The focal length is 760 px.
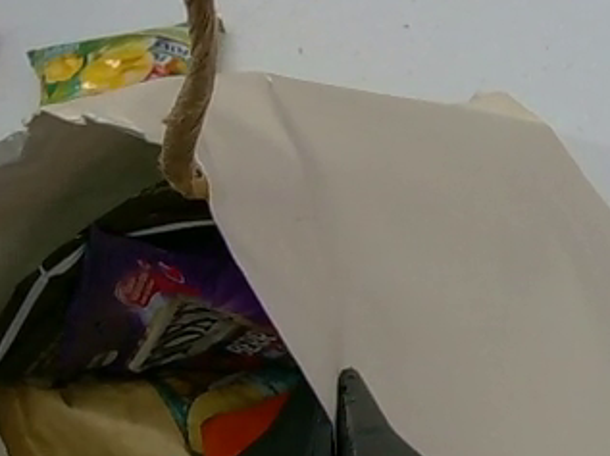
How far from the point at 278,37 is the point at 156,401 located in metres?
0.312

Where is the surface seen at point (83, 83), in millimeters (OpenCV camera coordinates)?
(-139, -91, 491)

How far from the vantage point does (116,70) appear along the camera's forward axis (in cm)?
48.9

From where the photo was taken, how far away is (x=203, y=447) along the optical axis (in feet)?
0.904

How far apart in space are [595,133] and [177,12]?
29.8 cm

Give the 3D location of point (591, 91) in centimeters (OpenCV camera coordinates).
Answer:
(17.9, -8.5, 47.1)

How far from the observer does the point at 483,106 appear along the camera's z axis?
1.562 ft

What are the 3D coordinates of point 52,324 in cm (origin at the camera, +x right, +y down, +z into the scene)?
(-8.6, 3.3, 26.0)

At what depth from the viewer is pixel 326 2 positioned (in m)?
0.530

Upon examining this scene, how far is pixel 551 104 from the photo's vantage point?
1.552ft

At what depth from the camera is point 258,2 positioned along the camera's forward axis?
54.1cm

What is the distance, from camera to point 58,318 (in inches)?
10.18

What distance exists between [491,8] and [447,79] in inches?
2.34

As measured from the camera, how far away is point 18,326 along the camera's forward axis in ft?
0.848

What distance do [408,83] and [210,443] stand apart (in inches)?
11.78

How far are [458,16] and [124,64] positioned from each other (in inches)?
8.66

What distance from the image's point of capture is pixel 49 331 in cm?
26.2

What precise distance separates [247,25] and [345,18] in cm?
6.9
